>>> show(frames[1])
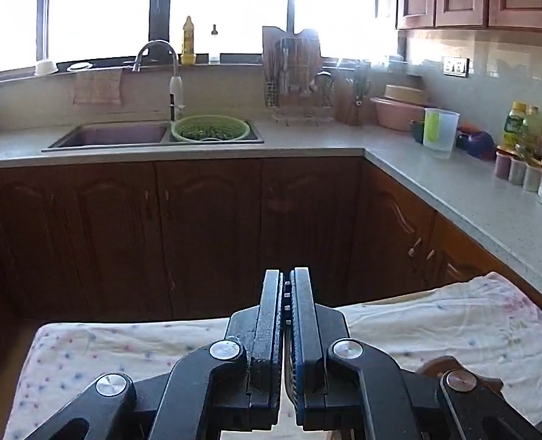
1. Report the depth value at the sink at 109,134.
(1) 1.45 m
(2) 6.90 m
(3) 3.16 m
1
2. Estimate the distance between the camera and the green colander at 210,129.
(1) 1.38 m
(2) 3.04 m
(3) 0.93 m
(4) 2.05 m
1
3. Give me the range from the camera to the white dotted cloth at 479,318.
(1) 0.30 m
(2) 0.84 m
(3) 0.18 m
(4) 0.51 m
4
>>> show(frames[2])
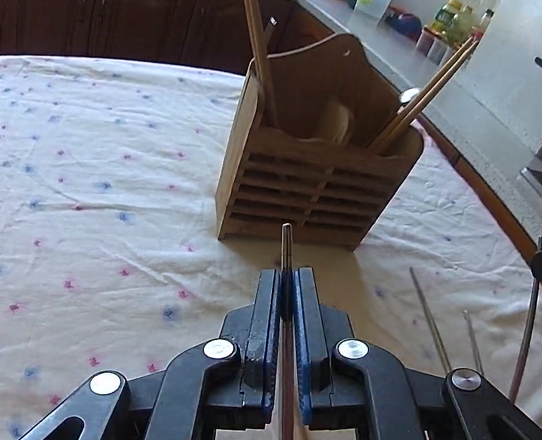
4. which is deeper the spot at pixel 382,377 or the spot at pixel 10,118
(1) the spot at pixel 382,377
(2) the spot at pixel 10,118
2
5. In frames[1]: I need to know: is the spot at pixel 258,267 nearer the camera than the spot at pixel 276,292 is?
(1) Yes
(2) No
2
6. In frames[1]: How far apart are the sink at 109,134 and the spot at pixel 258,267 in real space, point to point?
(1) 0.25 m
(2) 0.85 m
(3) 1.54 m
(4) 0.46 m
2
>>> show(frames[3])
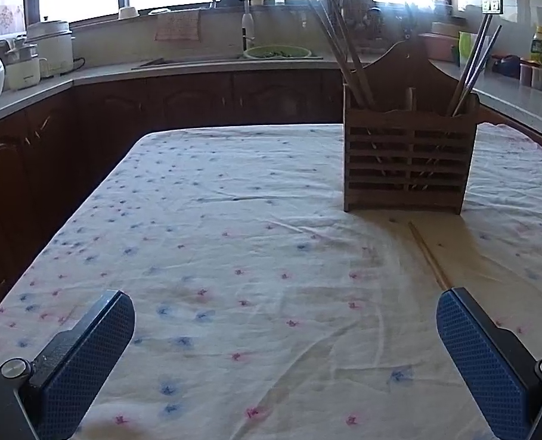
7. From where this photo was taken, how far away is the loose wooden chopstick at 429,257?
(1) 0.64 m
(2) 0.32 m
2
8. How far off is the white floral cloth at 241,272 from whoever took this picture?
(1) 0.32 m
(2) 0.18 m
1
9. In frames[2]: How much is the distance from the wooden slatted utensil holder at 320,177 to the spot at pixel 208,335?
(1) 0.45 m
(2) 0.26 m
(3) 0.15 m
3
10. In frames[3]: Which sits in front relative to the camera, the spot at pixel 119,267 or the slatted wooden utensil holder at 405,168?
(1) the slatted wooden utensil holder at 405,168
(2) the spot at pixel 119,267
2
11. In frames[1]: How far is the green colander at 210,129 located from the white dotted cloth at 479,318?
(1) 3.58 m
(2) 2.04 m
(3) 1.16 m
3
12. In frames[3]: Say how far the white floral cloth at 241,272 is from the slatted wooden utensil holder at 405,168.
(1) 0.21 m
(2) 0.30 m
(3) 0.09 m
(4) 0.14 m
1
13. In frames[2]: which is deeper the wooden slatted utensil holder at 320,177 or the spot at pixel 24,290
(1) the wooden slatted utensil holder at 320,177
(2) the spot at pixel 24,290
1
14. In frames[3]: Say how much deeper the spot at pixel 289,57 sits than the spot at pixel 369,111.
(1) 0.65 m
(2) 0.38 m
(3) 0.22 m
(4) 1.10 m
4
